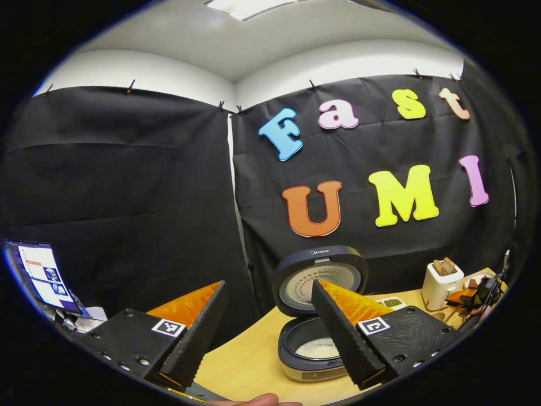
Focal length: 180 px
dist the spot at pixel x=213, y=162 to the spot at pixel x=213, y=226, in inches?
16.3 in
dist the spot at pixel x=244, y=88 to the spot at pixel x=172, y=237, in inches?
77.0 in
dist the spot at pixel x=310, y=278 to the spot at pixel x=225, y=273, in inches?
27.5 in
How much deeper does the spot at pixel x=172, y=237 sit in the image than the spot at pixel x=310, y=278, in inches?
14.4 in
Which object, the spot at pixel x=213, y=226 or the spot at pixel x=389, y=301, has more distance to the camera?
the spot at pixel x=213, y=226
How far is the spot at pixel x=244, y=88 from where the picture was taken, in inches?
66.5 in
Report the depth value at the spot at pixel x=213, y=162. Use inches.
38.6 in
I want to know how far the spot at pixel x=225, y=273 is from the camera. Use inches.
35.9 in
